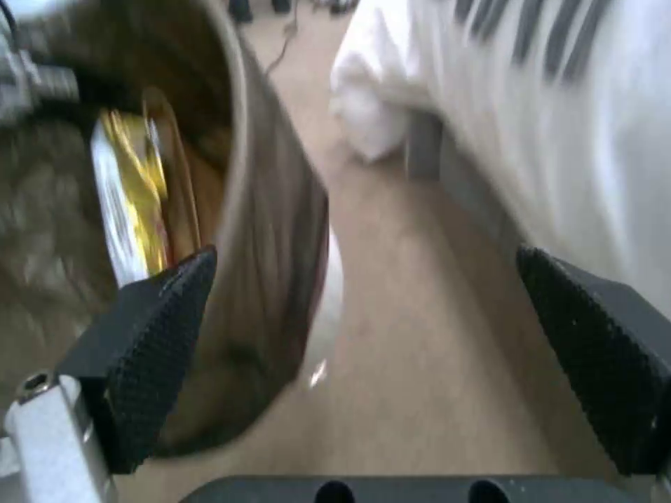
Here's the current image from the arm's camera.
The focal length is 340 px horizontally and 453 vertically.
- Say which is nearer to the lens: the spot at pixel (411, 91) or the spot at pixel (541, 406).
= spot at pixel (541, 406)
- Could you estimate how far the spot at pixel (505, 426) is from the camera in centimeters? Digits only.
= 59.0
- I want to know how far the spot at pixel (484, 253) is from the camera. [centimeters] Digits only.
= 79.5
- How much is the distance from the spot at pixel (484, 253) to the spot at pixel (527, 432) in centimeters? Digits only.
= 31.5
